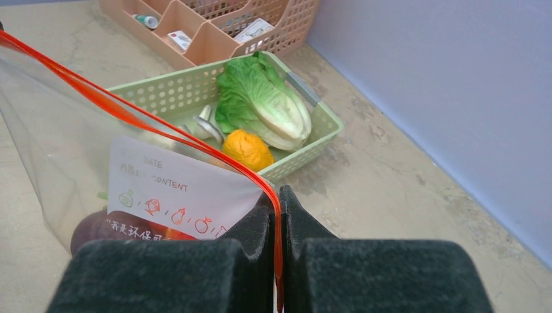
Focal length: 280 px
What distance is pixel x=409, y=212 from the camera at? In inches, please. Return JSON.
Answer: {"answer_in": 19.1}
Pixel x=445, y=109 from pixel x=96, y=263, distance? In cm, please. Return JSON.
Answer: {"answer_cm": 63.3}
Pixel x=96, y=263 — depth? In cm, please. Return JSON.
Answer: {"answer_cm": 3.3}
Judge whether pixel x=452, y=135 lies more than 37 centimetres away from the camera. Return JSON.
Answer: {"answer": true}
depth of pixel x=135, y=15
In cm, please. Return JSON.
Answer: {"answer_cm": 54.8}
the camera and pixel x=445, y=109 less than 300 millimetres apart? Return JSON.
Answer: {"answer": false}
